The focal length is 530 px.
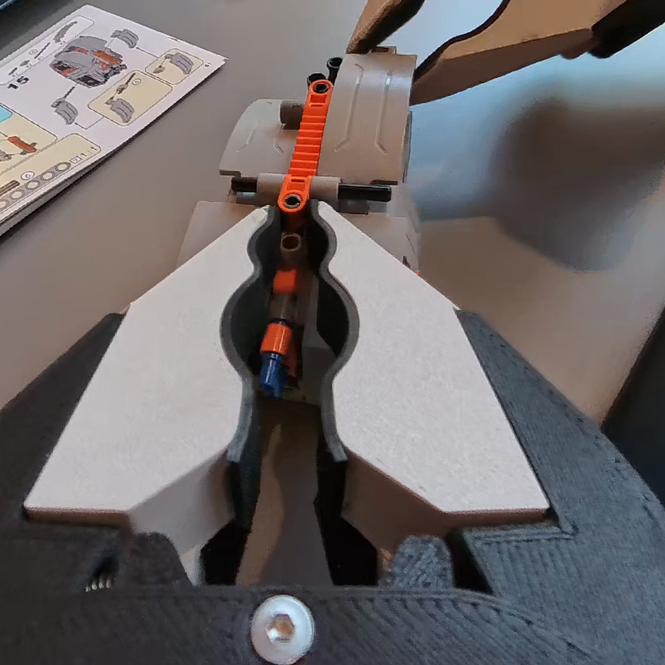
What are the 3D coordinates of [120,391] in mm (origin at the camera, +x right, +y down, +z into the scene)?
(-32, 8, 80)

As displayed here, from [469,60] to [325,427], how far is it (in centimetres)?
13.7

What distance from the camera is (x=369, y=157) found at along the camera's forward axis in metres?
0.150

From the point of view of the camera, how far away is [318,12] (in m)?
0.290

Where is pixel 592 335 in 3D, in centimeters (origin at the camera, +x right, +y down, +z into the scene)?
(8.8, -0.1, 19.0)

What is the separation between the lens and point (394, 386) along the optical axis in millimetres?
83

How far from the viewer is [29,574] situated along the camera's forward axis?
0.061 meters

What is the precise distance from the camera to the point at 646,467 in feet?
0.500

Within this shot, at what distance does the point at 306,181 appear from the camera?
0.145 m

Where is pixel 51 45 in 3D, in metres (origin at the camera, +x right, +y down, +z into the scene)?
(-0.172, -0.176, 0.292)

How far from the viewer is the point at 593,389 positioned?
18.2cm

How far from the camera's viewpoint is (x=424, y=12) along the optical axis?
0.928ft

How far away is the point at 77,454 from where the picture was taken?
0.235ft
